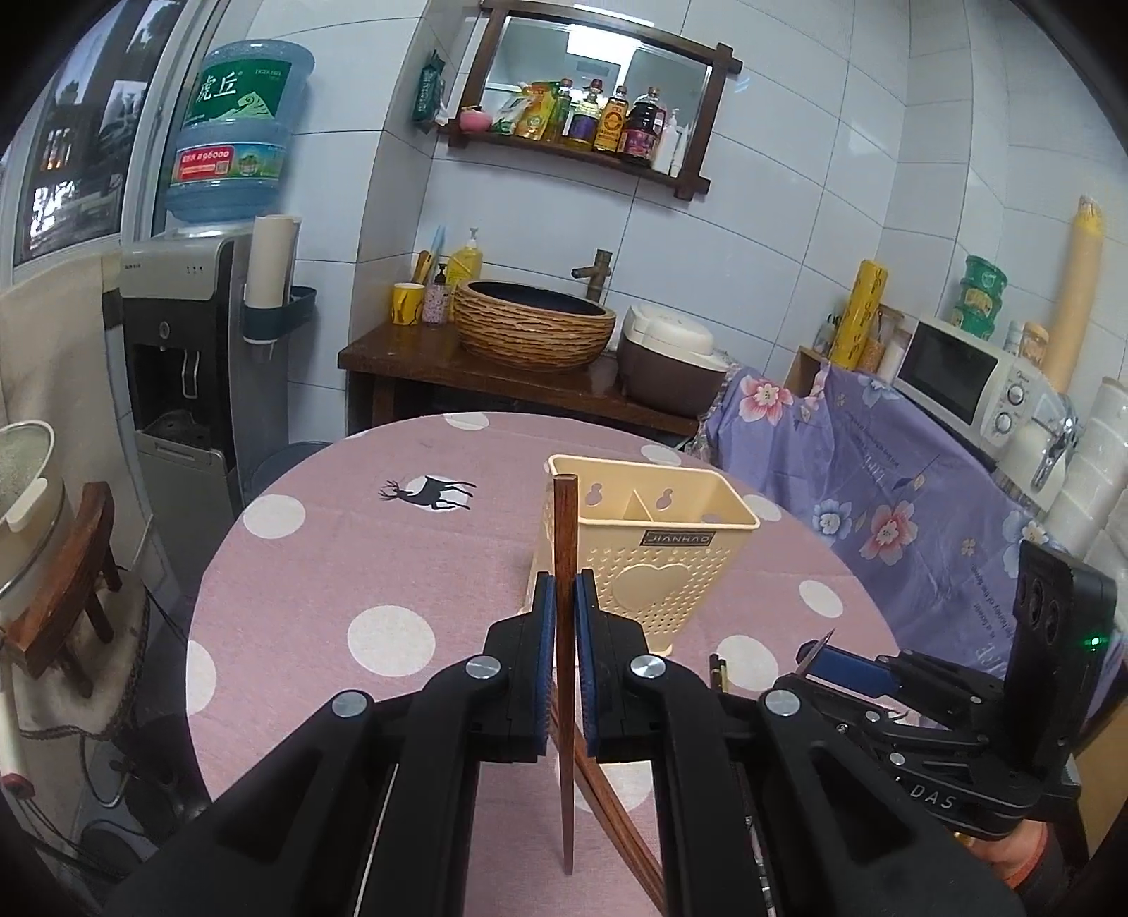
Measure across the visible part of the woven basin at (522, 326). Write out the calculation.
Real size ≈ 34.1 cm
Edges: (454, 313), (607, 342)
Apparent size = √((607 − 454)² + (342 − 313)²) = 156 px
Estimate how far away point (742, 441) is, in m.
0.89
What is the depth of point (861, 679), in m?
0.16
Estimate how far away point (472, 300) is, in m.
0.84
